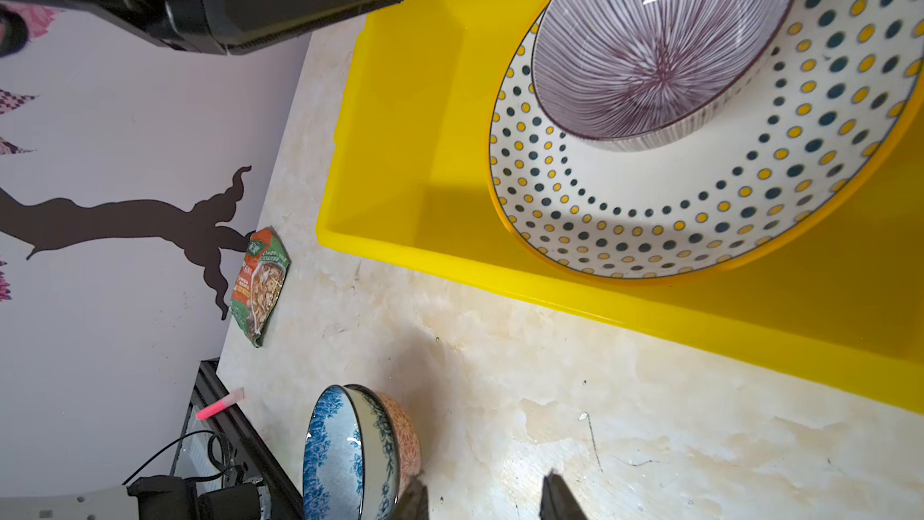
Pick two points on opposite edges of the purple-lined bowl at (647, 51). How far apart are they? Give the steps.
True span ≈ 10.5 cm
Opposite edges: (532, 65), (760, 65)
Span in pixels = 760 - 532 = 228 px
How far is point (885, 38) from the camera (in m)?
0.148
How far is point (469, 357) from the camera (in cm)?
31.2
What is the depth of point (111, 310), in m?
0.542
